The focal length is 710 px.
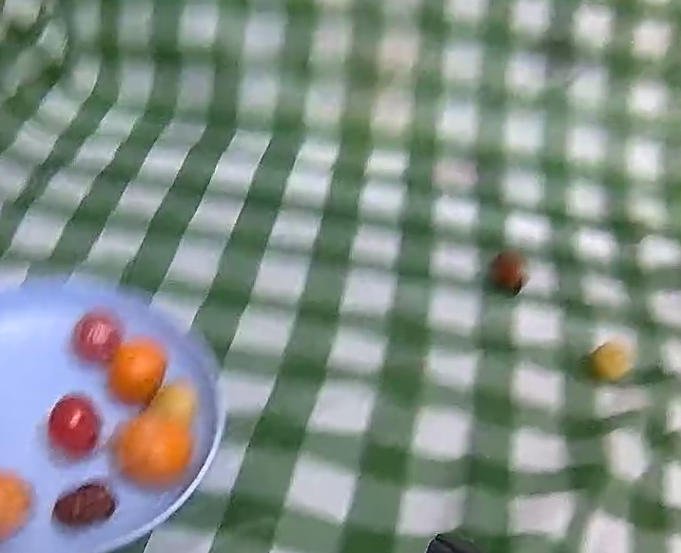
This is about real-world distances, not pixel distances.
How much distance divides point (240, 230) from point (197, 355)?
0.526 ft

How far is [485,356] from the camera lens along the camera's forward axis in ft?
1.543

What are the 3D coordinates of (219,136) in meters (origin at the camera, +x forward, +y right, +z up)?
(0.640, -0.108, 0.130)

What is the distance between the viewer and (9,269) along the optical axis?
46.7 cm

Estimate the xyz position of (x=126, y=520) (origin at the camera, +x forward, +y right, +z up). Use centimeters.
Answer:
(32.6, -10.4, -12.1)

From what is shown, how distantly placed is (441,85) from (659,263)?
0.253m

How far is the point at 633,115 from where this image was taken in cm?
64.3

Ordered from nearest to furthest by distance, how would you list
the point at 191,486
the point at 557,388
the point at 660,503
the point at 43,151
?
1. the point at 191,486
2. the point at 660,503
3. the point at 557,388
4. the point at 43,151

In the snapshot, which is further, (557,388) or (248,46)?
(248,46)

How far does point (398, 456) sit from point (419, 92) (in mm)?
378

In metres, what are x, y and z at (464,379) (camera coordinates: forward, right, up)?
(0.451, 0.081, -0.064)

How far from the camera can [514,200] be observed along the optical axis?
0.617 m

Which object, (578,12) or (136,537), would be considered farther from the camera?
(578,12)

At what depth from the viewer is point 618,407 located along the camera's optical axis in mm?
443

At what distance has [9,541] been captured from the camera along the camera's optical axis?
302 millimetres

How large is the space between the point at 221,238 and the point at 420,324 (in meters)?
0.162

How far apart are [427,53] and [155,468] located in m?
0.473

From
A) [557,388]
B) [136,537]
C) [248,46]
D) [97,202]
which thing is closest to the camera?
[136,537]

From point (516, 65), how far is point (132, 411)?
48.1 cm

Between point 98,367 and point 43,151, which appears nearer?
point 98,367

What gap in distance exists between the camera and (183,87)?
656mm

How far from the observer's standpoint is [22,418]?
0.367 m

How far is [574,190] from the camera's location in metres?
0.627
